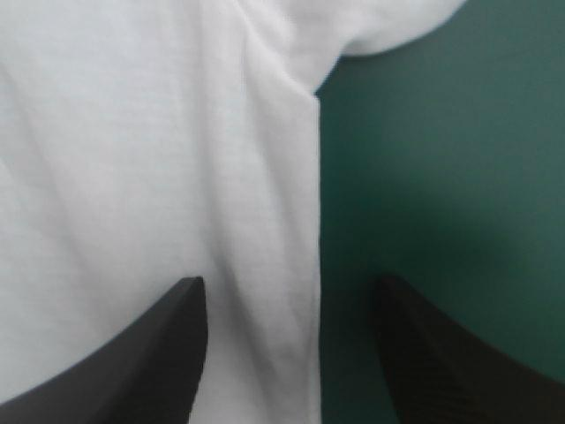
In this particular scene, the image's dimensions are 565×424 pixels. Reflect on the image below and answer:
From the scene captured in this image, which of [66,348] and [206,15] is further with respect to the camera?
[66,348]

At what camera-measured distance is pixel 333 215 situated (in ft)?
0.386

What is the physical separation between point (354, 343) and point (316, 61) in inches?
3.10

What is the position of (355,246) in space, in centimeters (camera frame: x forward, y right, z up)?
(11.9, 2.0, -1.5)

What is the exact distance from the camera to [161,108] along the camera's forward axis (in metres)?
0.115

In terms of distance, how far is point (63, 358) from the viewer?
0.445 feet

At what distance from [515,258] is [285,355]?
2.70 inches

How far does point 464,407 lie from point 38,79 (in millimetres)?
120

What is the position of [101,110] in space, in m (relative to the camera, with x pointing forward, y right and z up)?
(0.115, -0.047, 0.021)

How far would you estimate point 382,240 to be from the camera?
0.387 feet

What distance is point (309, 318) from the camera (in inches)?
4.91

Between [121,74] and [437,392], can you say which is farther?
[121,74]

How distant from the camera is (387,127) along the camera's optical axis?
11.1 cm

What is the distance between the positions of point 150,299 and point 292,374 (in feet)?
0.155

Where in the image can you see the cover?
(256, 194)

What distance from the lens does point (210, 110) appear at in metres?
0.113

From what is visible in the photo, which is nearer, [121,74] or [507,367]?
[507,367]

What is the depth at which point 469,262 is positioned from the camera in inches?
4.60
